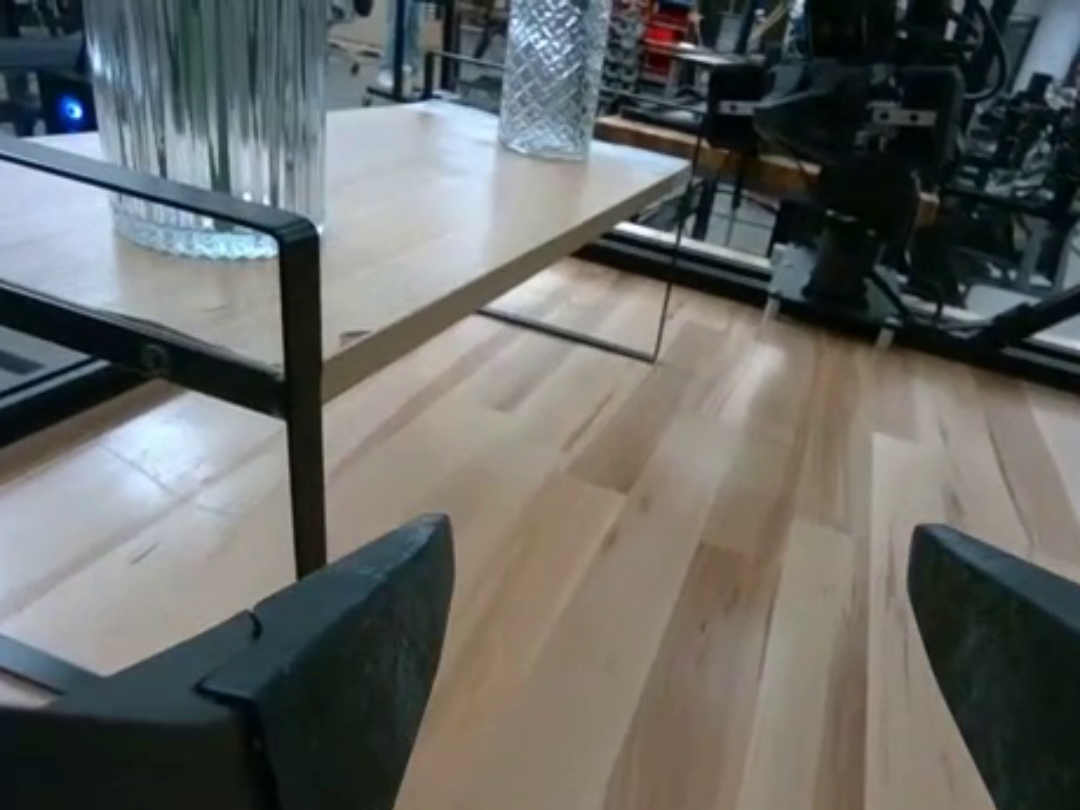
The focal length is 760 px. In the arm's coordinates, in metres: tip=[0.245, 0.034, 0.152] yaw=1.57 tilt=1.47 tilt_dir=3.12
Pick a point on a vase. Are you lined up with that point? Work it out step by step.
Vase: pixel (559, 102)
Going straight down, the gripper lands: below the picture
Gap right in the picture ≈ -0.054 m
Gap up in the picture ≈ 0.387 m
Picture right, in the arm's axes = (cos(yaw), sin(yaw)) = (cos(1.57), sin(1.57)) = (0.001, 1.000)
Picture up, in the arm's axes = (-sin(yaw), cos(yaw)) = (-1.000, 0.001)
Move = gap right × picture right + gap up × picture up = -0.054 × (0.001, 1.000) + 0.387 × (-1.000, 0.001) = (-0.387, -0.054) m
Goal = tip + move = (0.245, 0.034) + (-0.387, -0.054) = (-0.142, -0.020) m
Distance to move = √((-0.387)² + (-0.054)²) = 0.391 m
Lined up (within 0.02 m)? 0.391 ≥ 0.02, so no
